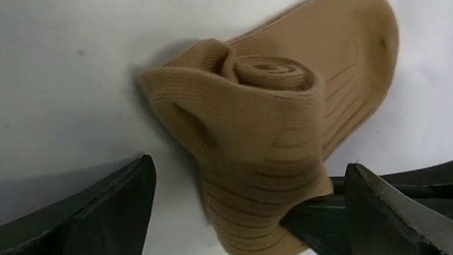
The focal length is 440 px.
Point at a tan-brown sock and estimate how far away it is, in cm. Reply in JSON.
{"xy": [246, 115], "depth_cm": 13.3}
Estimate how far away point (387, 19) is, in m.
0.238
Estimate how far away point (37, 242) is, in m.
0.078
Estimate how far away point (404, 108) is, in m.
0.367
